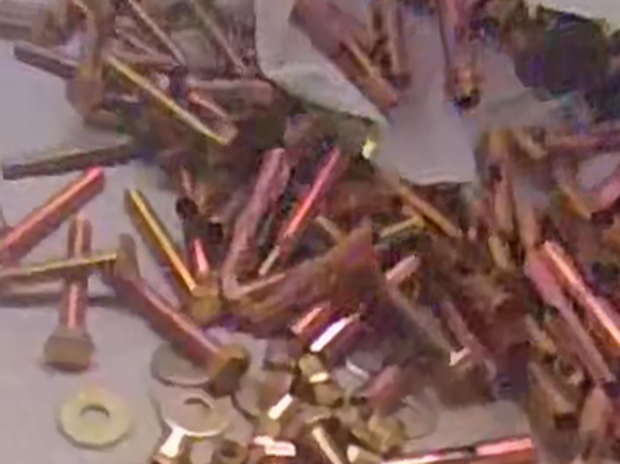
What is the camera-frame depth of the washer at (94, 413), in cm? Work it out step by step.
Opposite edges: (56, 418), (133, 418)
Physical size across the line of sight: about 2.1 cm
Size in the image = 133 - 56 = 77 px
Focal length: about 1180 px
Depth = focal length * physical size / size in the image = 1180 * 2.1 / 77 = 32.2 cm
